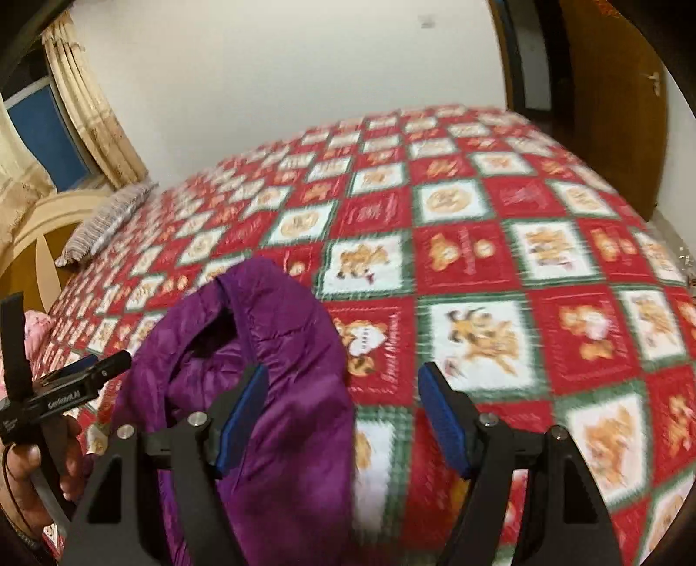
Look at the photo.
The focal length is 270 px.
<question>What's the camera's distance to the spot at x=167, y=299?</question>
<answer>Maybe 33.0 cm.</answer>
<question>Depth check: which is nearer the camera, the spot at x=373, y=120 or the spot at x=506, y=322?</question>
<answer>I'd say the spot at x=506, y=322.</answer>
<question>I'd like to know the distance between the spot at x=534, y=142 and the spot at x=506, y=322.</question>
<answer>I'd say 45.7 cm.</answer>
